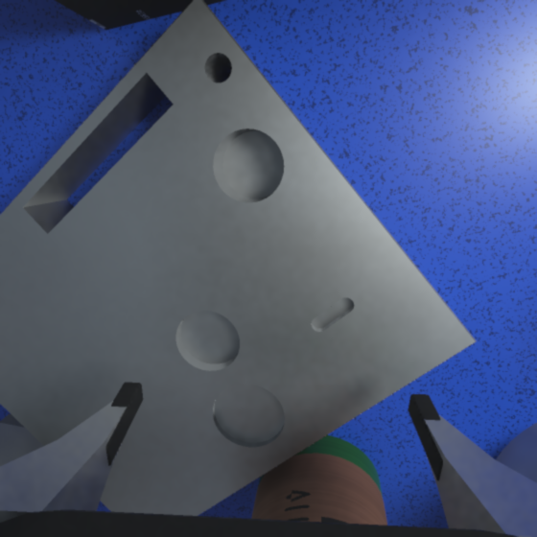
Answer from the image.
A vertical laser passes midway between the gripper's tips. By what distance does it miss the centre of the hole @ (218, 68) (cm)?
11.9cm

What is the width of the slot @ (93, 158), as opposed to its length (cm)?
1.5cm

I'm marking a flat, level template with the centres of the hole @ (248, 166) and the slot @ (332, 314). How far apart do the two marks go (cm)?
6.9cm

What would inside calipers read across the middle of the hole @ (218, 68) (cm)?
1.0cm

